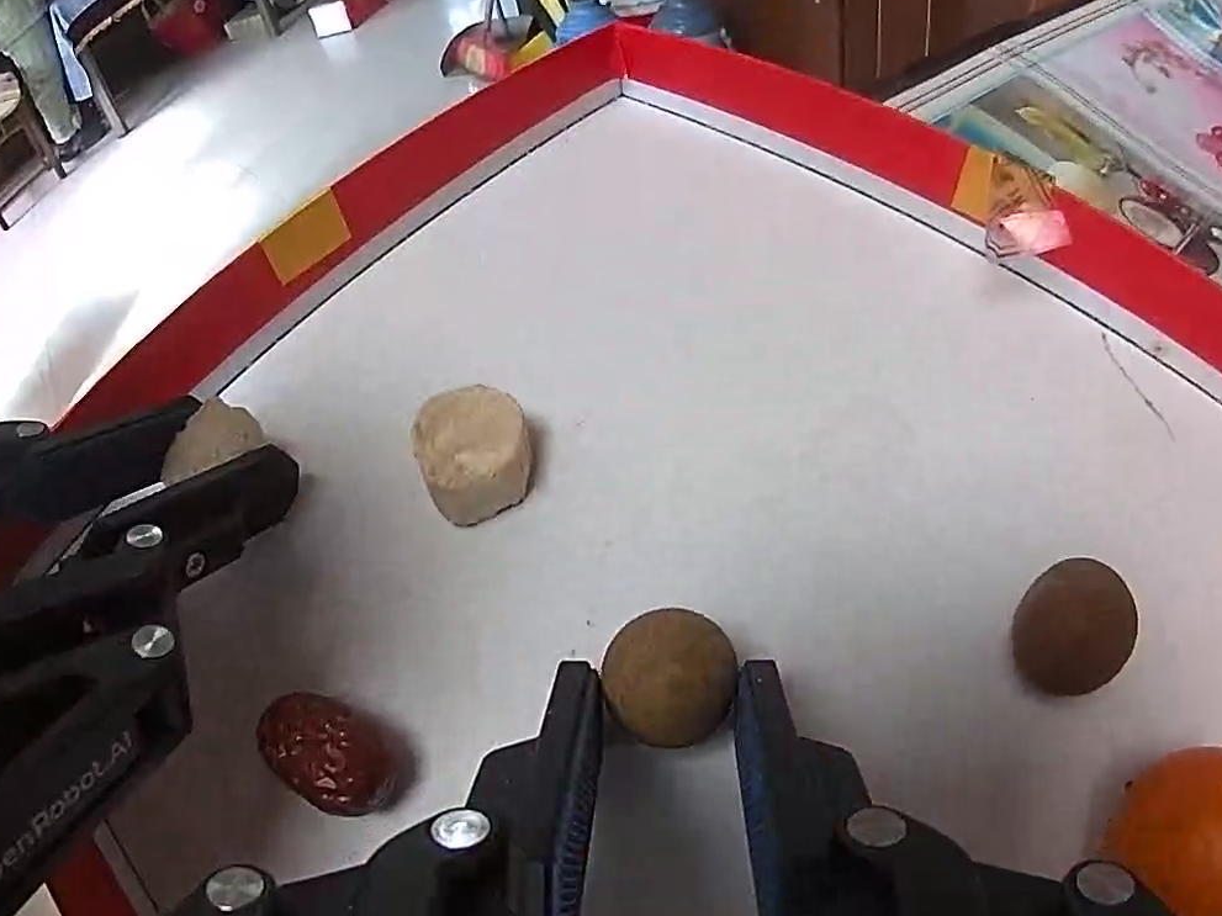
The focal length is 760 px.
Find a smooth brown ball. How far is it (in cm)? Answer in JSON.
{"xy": [670, 674], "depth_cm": 11.2}
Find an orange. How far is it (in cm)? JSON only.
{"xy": [1196, 826], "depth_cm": 8.5}
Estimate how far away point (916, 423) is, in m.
0.161
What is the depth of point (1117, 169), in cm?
22.2
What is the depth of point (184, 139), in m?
2.149
